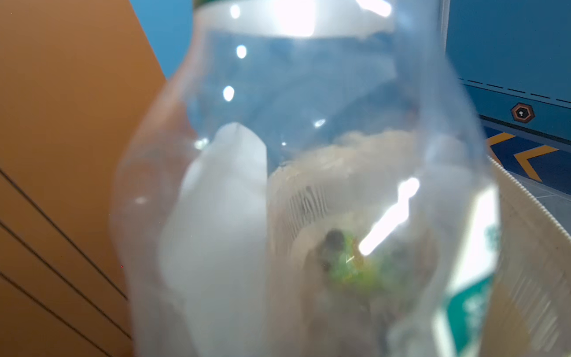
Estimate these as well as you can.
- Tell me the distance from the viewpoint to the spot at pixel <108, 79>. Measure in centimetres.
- About 37.1 centimetres.
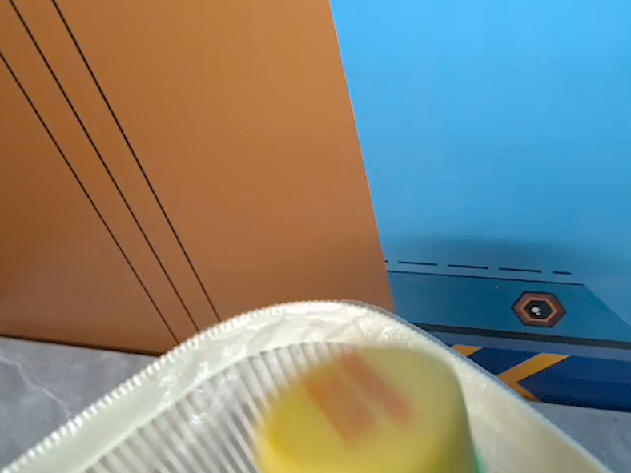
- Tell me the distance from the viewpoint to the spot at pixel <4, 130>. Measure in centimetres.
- About 53.5 centimetres.
